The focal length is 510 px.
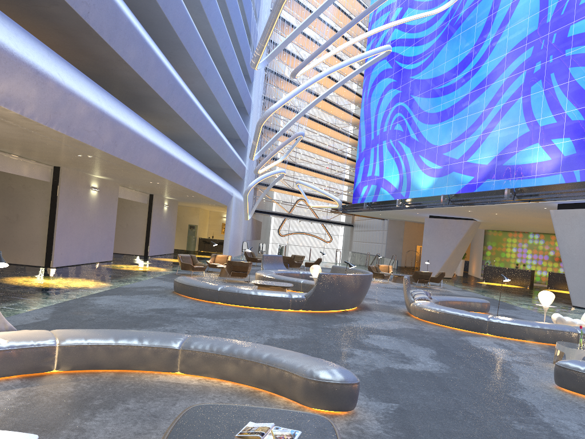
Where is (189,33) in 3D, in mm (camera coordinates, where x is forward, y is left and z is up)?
(18865, 3842, 7573)

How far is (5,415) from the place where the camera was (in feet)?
14.4

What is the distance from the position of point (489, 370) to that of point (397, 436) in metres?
3.73

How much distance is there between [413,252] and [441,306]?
37.2 m

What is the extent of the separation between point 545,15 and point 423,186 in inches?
463

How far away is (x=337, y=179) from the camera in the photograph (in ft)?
191

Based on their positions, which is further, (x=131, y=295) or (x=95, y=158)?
(x=95, y=158)

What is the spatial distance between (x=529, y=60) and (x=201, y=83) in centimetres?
1590

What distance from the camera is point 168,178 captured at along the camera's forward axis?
18.5m

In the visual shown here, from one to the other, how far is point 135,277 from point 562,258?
17.0 m

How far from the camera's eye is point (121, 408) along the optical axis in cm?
481

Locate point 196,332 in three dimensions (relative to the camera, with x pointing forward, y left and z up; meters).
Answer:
(8.65, 1.63, -1.63)

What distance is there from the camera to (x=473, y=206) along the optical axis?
2651 centimetres

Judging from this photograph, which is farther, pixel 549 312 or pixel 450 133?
pixel 450 133

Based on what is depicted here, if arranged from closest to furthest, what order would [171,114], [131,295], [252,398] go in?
[252,398], [131,295], [171,114]

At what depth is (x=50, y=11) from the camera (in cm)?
1237

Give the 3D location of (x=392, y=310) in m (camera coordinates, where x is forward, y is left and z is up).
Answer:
(14.01, -2.76, -2.04)

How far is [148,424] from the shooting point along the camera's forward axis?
14.7 feet

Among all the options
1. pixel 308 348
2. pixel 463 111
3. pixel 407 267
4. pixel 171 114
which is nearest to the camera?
pixel 308 348

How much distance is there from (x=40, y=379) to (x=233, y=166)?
29.3 meters

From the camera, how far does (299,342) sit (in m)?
8.58

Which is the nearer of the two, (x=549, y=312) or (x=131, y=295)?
(x=131, y=295)

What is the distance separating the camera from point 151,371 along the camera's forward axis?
6091mm
